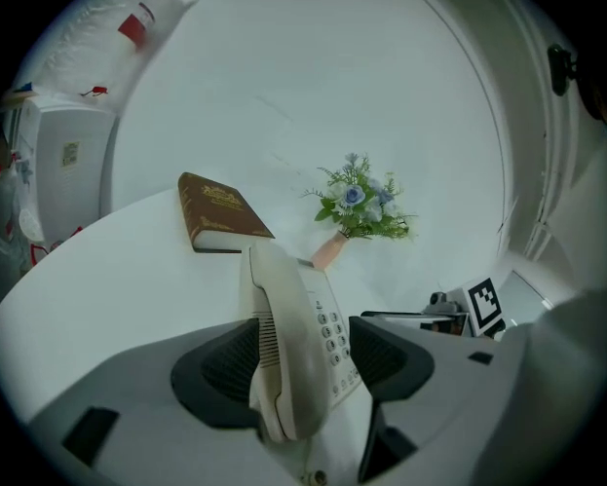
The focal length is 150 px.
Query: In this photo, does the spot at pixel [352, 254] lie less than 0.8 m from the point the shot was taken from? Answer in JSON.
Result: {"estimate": true}
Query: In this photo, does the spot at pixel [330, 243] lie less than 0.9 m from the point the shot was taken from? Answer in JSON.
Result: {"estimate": true}
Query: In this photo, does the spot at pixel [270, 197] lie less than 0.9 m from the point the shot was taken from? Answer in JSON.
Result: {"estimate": true}
